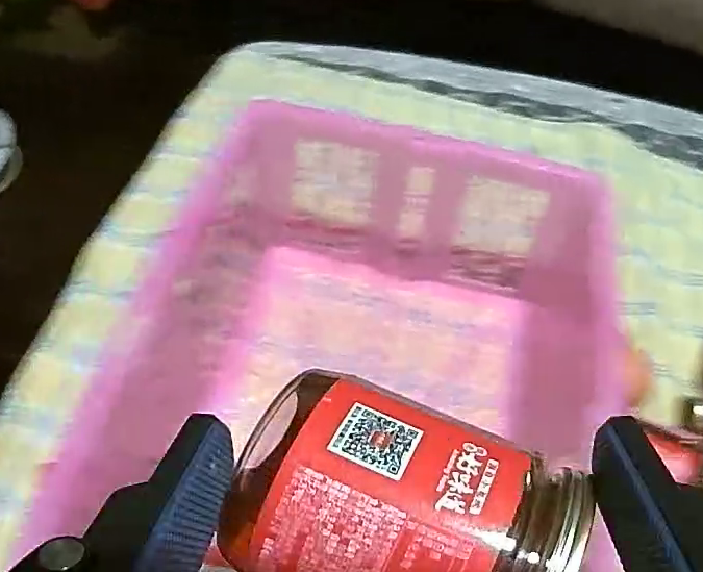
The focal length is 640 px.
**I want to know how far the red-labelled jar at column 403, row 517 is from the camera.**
Roughly 3.7 inches.

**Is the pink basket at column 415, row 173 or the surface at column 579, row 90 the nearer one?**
The pink basket at column 415, row 173.

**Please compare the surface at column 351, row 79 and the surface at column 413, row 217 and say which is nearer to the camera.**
The surface at column 413, row 217.

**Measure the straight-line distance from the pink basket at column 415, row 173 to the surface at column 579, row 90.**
Roughly 12.1 inches.

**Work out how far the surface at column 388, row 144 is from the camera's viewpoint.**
Roughly 13.0 inches.

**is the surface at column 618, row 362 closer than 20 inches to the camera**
Yes.

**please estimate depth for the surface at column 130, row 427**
Roughly 9.3 inches.

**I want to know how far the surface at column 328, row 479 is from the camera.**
Roughly 3.9 inches.

